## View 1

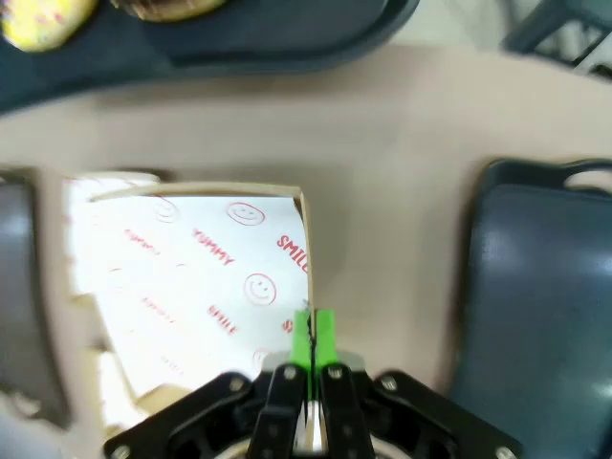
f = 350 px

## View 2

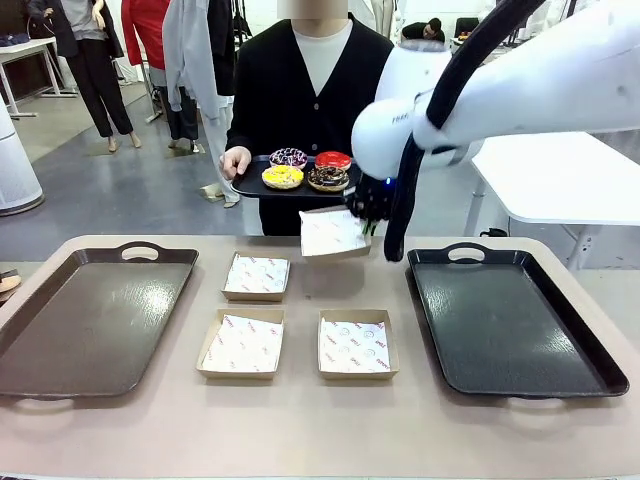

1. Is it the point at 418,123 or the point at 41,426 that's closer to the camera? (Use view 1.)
the point at 418,123
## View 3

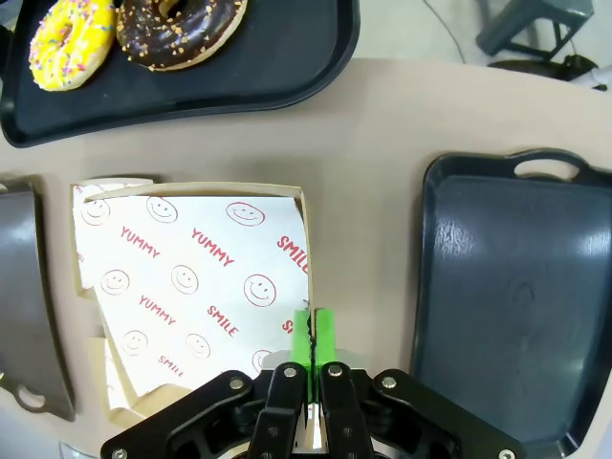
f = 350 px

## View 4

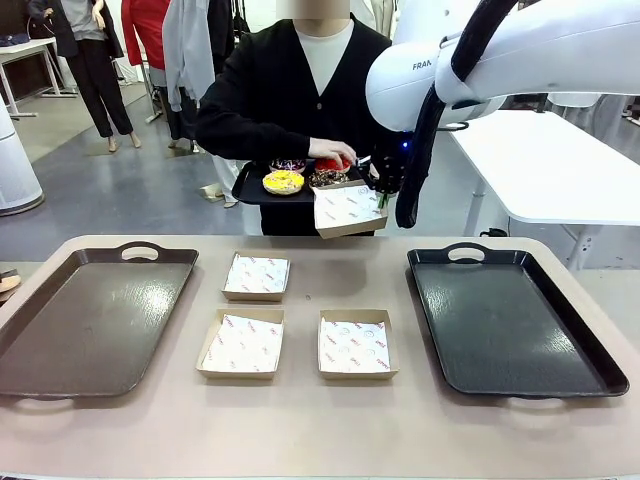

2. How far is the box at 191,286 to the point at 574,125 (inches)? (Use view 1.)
13.7 in
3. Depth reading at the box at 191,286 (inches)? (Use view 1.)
6.3 in
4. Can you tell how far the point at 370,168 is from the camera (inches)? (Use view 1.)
11.3 in
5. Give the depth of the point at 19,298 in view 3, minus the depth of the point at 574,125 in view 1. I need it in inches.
6.9 in
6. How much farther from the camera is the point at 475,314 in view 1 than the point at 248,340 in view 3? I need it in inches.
4.8 in
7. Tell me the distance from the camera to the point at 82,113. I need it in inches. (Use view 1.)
12.8 in
